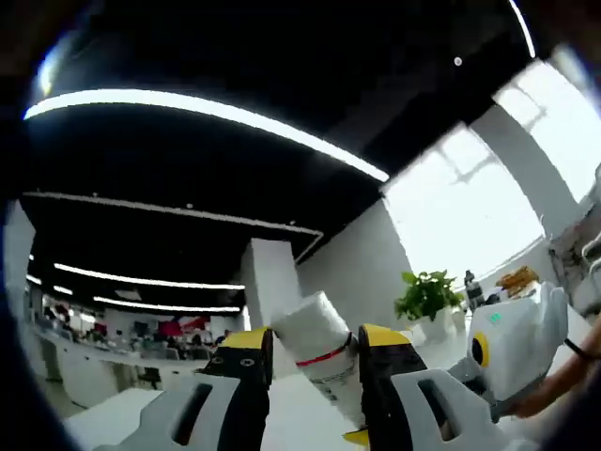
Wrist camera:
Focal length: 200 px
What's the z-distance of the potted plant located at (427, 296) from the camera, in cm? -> That's 80.3 centimetres.
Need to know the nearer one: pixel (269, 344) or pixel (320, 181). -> Pixel (269, 344), I think.
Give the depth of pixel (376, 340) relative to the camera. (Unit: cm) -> Depth: 8.2 centimetres.
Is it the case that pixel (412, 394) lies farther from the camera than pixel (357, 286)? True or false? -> false
